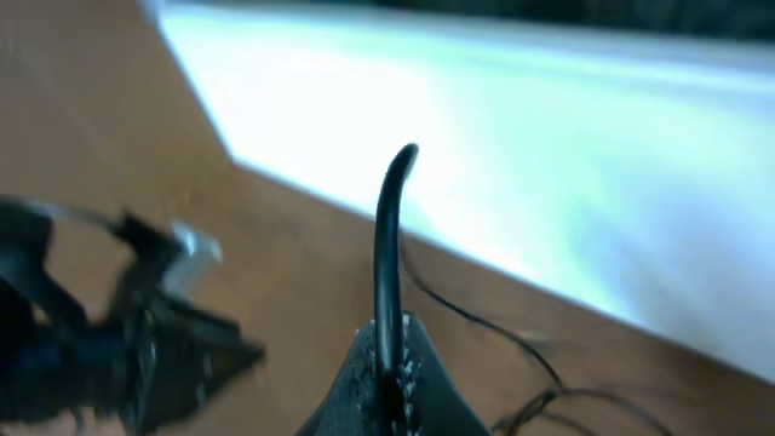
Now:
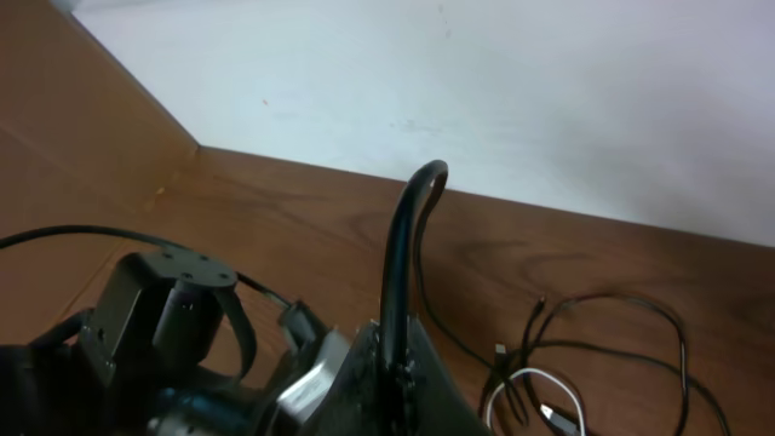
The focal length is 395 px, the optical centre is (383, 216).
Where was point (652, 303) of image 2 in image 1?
[650, 414]
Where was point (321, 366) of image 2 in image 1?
hidden
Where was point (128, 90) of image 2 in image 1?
[185, 96]
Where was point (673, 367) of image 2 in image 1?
out of view
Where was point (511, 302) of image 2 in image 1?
[509, 381]
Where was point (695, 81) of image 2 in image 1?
[725, 212]
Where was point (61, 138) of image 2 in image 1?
[112, 127]
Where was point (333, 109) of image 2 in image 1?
[374, 157]
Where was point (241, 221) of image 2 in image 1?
[258, 240]
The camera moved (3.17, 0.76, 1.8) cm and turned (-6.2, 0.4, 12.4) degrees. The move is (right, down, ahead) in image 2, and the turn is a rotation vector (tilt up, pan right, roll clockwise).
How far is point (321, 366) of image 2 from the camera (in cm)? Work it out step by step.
Same point in image 1: hidden, so can't triangulate
Depth ≈ 23.9 cm
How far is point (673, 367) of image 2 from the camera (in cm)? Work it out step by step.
Same point in image 1: out of view, so can't triangulate
Depth ≈ 43.7 cm
